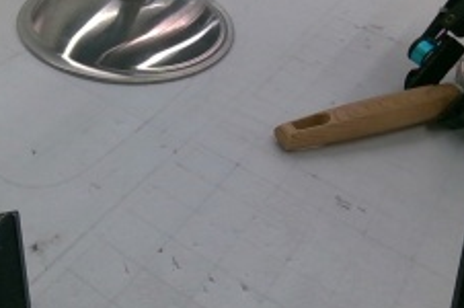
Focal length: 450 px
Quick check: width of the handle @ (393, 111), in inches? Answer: About 0.7 in
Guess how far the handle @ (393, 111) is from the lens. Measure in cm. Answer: About 25.5 cm
